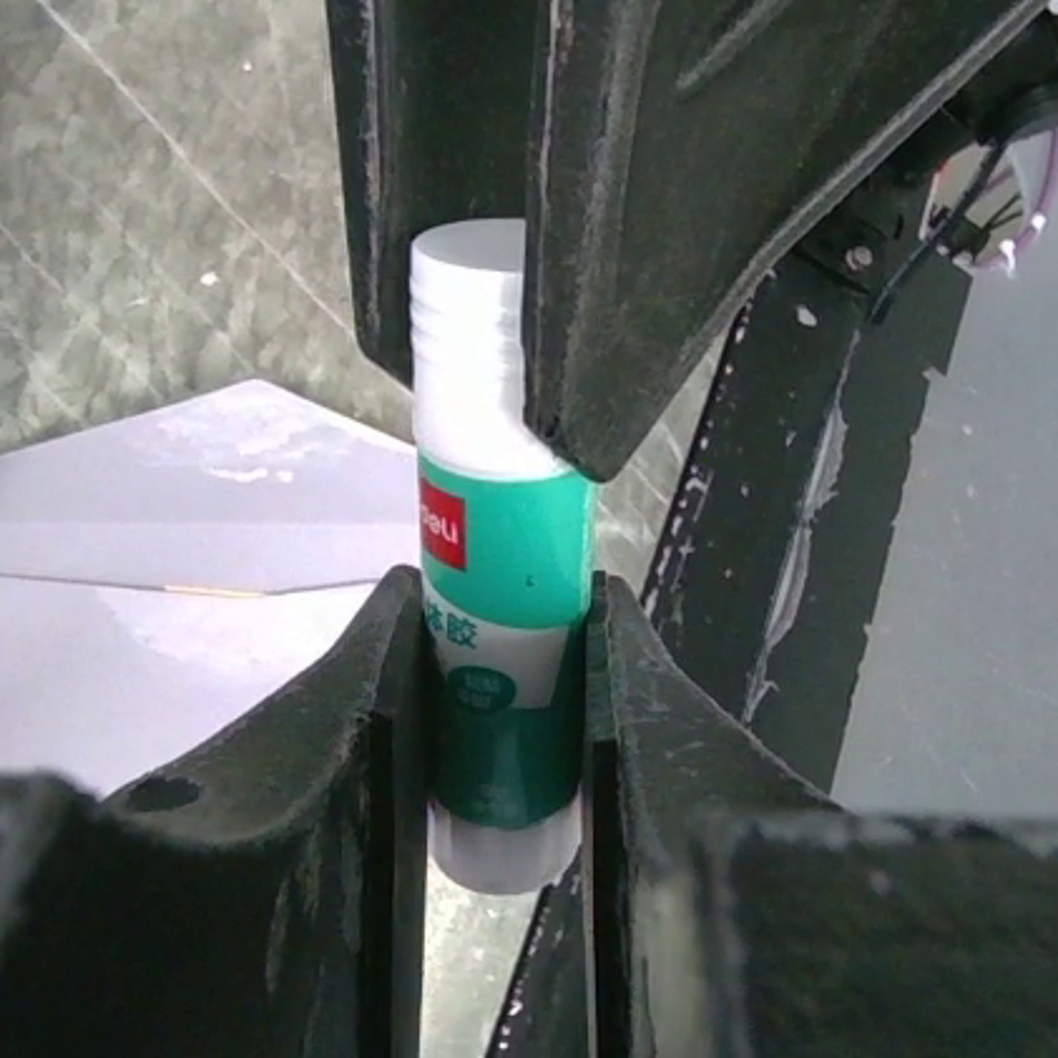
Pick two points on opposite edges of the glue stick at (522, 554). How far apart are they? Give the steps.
Physical size ≈ 1.8 cm
Edge pixels: (424, 559), (592, 552)
Size in pixels = √((592 - 424)² + (559 - 552)²) = 168 px
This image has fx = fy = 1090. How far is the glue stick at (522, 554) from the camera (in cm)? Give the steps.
Distance from the camera = focal length × physical size / size in pixels = 1090 × 1.8 / 168 = 11.7 cm
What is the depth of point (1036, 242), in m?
0.632
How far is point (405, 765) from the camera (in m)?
0.081
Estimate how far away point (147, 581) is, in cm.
40.3
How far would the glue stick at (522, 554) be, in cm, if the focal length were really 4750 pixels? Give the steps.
Distance from the camera = focal length × physical size / size in pixels = 4750 × 1.8 / 168 = 50.9 cm
